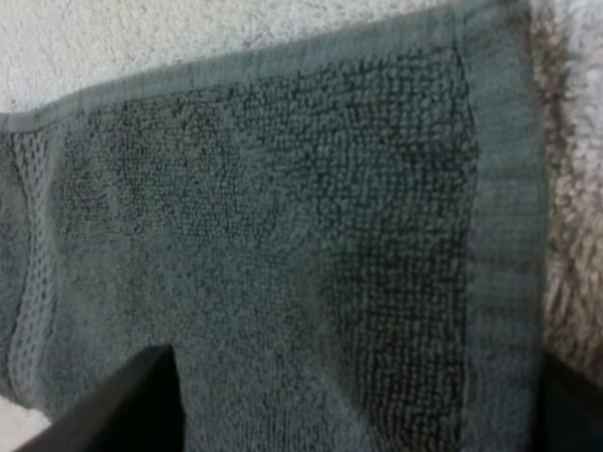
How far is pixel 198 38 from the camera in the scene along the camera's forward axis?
0.544ft

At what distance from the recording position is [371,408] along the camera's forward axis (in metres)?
0.13

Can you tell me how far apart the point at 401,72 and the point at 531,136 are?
0.03 m

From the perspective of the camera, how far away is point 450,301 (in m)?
0.11

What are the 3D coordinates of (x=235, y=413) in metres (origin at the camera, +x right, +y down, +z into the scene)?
(-0.019, 0.048, 0.153)

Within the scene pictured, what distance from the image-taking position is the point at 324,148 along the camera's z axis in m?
0.12

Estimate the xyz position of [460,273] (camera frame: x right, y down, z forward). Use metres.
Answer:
(0.028, 0.007, 0.107)

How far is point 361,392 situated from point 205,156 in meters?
0.07

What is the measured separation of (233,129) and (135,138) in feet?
0.15

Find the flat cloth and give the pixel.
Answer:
[284, 235]

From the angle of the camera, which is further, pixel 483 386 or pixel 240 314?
pixel 240 314

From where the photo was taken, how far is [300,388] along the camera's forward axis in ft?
0.46

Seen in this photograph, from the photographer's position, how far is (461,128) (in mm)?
104

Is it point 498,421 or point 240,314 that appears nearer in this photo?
point 498,421

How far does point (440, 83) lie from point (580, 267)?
0.04m

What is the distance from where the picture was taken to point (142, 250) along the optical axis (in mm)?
179

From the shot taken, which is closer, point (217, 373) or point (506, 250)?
point (506, 250)

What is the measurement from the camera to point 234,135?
0.14m
